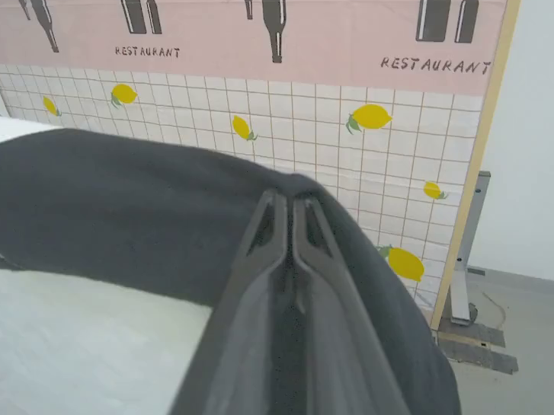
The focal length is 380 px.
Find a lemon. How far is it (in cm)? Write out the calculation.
Position in the image: (368, 118)
Endpoints: (348, 119), (388, 114)
Size in the image = √((388 - 348)² + (119 - 114)²) = 40 px
Actual size ≈ 7.5 cm
Distance from the camera = focal length · actual size / size in the image = 380 · 7.5 / 40 = 71.2 cm
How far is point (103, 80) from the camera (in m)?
0.926
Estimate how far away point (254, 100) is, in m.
0.801
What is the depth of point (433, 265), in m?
0.834
